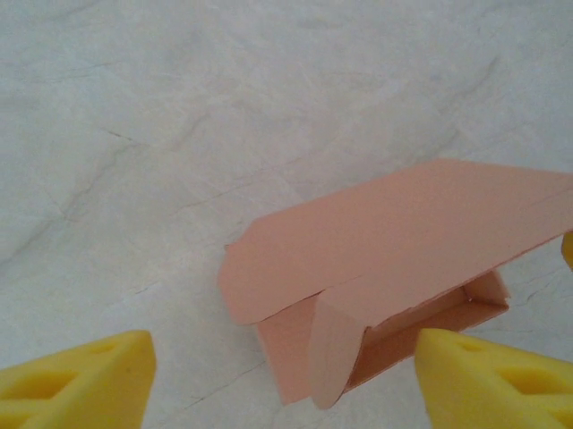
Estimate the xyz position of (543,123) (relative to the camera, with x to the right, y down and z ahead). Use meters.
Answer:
(0.245, -0.086, 0.325)

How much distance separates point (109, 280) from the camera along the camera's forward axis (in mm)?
232

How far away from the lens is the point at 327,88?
0.965 ft

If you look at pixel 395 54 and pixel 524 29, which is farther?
pixel 524 29

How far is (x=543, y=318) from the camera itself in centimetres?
27.9

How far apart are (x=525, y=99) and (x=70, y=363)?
401mm

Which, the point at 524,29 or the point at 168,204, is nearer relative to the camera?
the point at 168,204

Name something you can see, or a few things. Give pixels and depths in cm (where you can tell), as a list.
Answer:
- paper box (394,237)
- table (178,107): 26.8 cm

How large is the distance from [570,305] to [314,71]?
28.7 cm

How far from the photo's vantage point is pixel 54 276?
0.744 feet

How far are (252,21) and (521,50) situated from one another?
0.265 m

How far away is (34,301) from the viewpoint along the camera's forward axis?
0.727ft

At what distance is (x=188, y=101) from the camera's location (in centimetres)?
27.1

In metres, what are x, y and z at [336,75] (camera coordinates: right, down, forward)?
(0.047, -0.120, 0.299)

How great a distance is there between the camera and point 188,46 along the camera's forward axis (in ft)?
0.922

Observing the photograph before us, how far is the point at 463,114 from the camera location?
31.2cm

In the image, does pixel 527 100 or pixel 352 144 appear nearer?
pixel 352 144

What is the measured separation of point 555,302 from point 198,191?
0.300m
